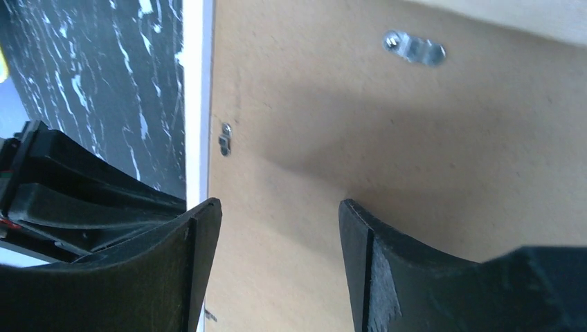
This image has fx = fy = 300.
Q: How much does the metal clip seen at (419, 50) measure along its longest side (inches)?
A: 0.9 in
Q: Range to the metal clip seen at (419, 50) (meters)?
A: 0.109 m
